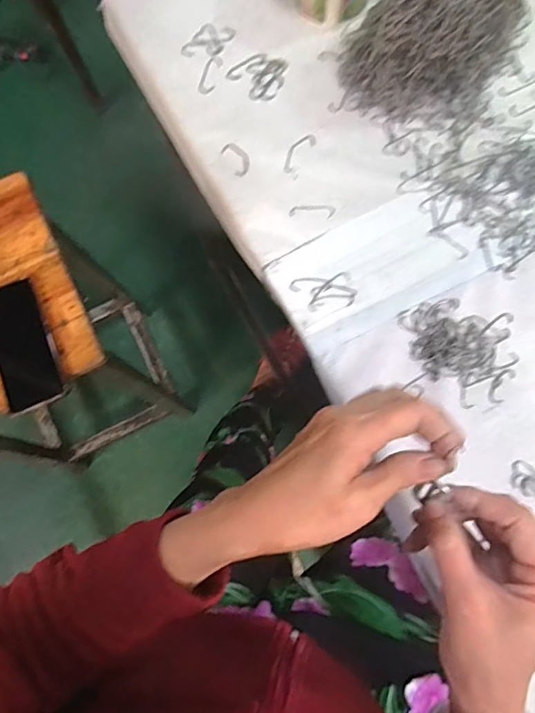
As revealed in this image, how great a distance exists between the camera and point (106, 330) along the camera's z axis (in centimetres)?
127.9

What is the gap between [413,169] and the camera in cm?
48.8

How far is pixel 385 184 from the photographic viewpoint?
1.596 feet

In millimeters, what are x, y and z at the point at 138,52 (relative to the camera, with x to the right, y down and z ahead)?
(-139, -329, 537)

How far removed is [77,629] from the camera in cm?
29.4

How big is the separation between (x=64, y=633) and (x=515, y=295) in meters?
0.44

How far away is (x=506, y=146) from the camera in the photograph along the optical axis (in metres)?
0.49

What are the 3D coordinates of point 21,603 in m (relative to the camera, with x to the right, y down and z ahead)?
(-0.149, 0.150, 0.302)

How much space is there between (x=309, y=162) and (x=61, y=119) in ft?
4.39

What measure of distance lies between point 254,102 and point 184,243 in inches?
30.48

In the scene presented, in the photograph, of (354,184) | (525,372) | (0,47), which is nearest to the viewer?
(525,372)

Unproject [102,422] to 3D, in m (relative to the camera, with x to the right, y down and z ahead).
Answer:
(-0.409, 0.164, 1.233)

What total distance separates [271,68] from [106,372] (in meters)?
0.88

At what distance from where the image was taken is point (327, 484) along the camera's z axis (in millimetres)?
250

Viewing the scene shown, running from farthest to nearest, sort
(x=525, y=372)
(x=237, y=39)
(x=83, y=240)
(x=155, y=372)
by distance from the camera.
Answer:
(x=83, y=240), (x=155, y=372), (x=237, y=39), (x=525, y=372)

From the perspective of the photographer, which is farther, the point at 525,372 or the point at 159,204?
the point at 159,204

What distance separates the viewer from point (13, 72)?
5.090 feet

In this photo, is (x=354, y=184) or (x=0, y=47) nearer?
(x=354, y=184)

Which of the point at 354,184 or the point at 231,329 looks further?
the point at 231,329

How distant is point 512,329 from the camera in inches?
17.70

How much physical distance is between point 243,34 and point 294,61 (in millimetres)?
68

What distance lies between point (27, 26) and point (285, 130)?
1.55 meters

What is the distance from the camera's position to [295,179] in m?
0.49
